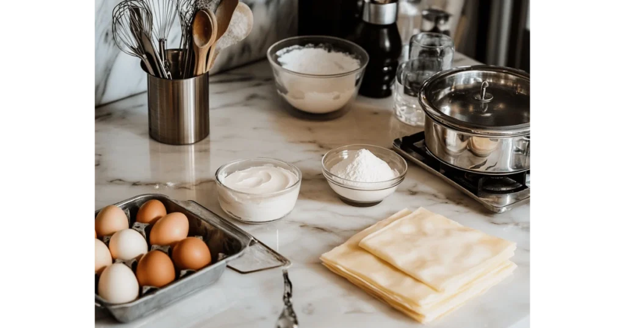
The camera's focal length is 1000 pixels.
Q: Is the stainless steel egg tray at (190, 280) or is the stainless steel utensil holder at (177, 105) the farther one from the camera?
A: the stainless steel utensil holder
Q: Work out how far the wooden spoon at (203, 38) is from the camera's viewpoint.
A: approximately 5.6 ft
Q: Now determine: pixel (470, 17) or the pale yellow pastry dough at (411, 310), which is farther from the camera?
A: pixel (470, 17)
Q: How far does the camera sit from the stainless steel pot at (479, 119)?
A: approximately 5.5 ft
